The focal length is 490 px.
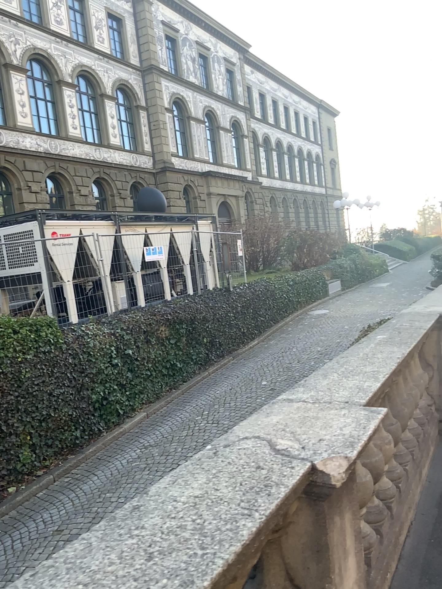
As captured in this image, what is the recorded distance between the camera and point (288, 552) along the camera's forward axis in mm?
1472

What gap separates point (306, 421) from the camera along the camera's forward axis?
157 centimetres

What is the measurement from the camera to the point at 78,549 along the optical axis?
0.95m

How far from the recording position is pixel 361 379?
2.05 m

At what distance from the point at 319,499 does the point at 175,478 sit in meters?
0.47

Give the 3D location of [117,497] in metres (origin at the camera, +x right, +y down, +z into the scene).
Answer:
(-0.25, 0.51, 1.18)

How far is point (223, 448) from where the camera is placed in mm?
1373

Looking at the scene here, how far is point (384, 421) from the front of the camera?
2877 millimetres

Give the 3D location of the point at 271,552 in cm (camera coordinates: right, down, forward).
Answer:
(16, 80, 148)

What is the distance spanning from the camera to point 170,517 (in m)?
1.02

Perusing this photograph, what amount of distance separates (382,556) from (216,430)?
1326 millimetres

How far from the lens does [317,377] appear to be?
210 centimetres

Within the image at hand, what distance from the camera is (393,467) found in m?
2.87

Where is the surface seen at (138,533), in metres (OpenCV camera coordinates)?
(-0.16, 0.49, 0.97)
